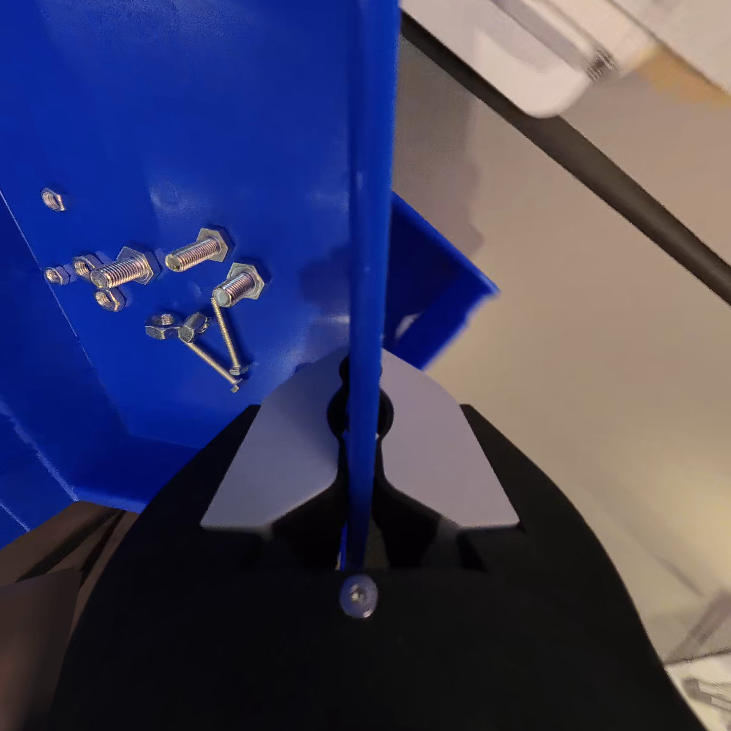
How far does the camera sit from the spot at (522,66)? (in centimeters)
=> 25.6
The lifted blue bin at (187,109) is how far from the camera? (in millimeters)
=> 127
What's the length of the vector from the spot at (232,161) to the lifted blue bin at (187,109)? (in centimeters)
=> 2.3
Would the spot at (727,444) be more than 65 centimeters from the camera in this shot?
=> Nope
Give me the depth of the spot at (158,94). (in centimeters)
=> 12.6
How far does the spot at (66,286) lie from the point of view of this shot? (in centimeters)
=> 18.5
